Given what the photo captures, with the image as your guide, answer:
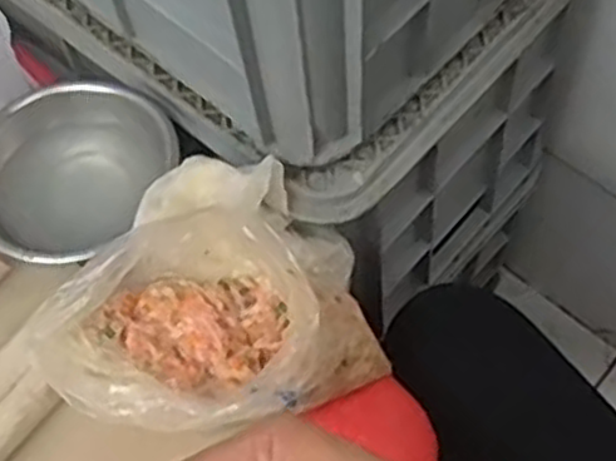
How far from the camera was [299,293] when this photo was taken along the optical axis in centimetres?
54.2

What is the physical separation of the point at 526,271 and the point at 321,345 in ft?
2.509

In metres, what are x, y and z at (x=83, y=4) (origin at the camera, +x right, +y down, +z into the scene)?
(-0.183, -0.185, 0.716)

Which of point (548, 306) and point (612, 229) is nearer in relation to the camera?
point (612, 229)

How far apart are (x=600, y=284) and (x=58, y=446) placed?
2.568 feet

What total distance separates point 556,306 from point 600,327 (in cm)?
6.8

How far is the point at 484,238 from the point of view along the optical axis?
971 millimetres

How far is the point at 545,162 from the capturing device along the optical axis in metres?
1.036

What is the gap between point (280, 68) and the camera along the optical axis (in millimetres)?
576

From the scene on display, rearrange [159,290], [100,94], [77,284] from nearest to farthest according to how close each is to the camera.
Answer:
[77,284] → [159,290] → [100,94]

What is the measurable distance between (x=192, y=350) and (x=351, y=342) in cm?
10.9

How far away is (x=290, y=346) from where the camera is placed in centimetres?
53.3

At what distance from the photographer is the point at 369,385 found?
60.9 cm

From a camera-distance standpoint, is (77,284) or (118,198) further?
(118,198)

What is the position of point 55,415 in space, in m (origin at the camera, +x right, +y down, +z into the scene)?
(-0.170, 0.124, 0.591)

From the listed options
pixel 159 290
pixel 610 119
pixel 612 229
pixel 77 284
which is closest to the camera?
pixel 77 284

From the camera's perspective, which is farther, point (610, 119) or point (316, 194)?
point (610, 119)

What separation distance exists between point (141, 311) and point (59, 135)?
18.7 centimetres

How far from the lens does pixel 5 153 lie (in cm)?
64.2

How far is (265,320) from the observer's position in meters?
0.591

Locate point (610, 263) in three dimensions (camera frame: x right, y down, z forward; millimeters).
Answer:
(380, 42, 1091)

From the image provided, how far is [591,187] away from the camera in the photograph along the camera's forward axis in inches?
40.04

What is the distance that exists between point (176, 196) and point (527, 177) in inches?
19.56
